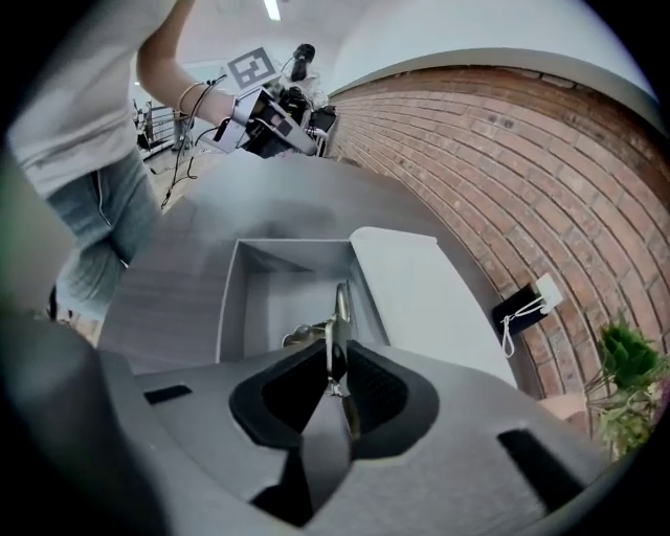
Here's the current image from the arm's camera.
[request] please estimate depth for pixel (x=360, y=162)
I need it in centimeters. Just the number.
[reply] 124.8
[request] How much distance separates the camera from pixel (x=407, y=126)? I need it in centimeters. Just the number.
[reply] 69.7
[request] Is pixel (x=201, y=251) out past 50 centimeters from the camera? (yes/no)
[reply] No.
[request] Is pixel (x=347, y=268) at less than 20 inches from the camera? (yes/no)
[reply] Yes.
